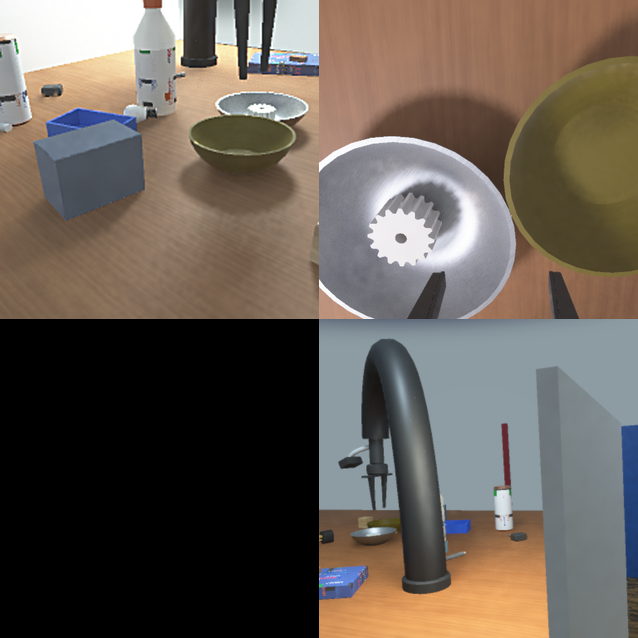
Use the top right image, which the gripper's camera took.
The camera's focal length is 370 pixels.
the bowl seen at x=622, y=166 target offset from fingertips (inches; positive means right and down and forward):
+3, -1, +3
